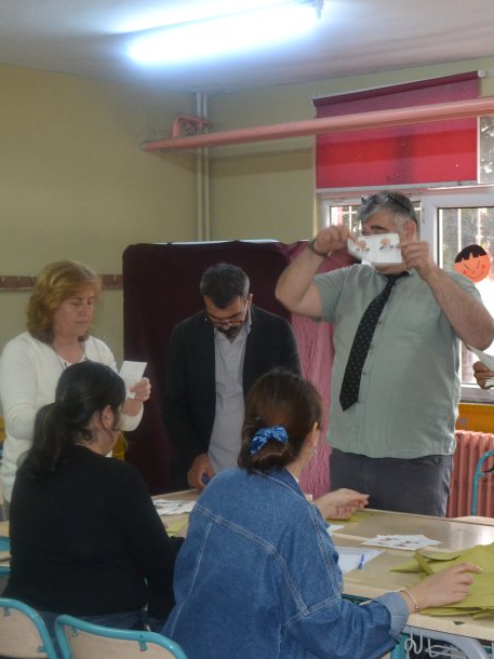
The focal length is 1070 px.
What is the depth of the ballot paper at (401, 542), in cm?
278.5
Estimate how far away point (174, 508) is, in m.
3.299
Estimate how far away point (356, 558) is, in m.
2.615
